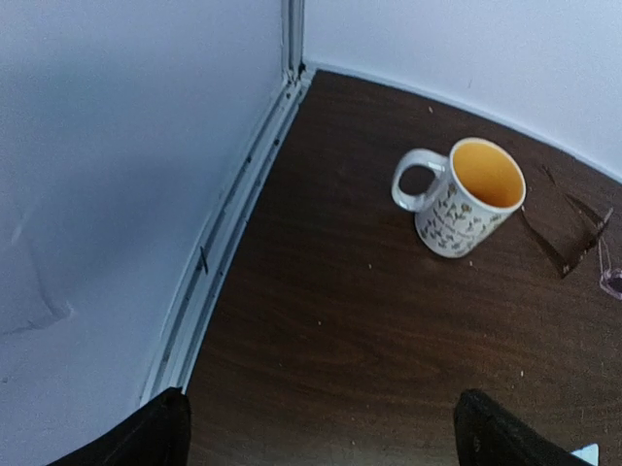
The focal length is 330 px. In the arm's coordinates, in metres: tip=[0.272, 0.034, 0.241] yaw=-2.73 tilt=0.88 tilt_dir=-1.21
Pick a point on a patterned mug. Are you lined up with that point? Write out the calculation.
Patterned mug: at (457, 217)
Where the gripper would land if lowered vertically: (308, 398)
Offset right in the picture ≈ 0.141 m
Offset up in the picture ≈ 0.162 m
Picture right, in the arm's axes = (cos(yaw), sin(yaw)) = (cos(-2.73), sin(-2.73)) = (-0.916, -0.400)
Picture up, in the arm's axes = (-sin(yaw), cos(yaw)) = (0.400, -0.916)
Move = offset right * picture right + offset up * picture up = 0.141 * (-0.916, -0.400) + 0.162 * (0.400, -0.916) = (-0.064, -0.205) m
Target = tip + move = (0.272, 0.034) + (-0.064, -0.205) = (0.208, -0.171) m
Length of the move = sqrt((-0.064)^2 + (-0.205)^2) = 0.215 m
Lined up (within 0.02 m)? 0.215 >= 0.02, so no
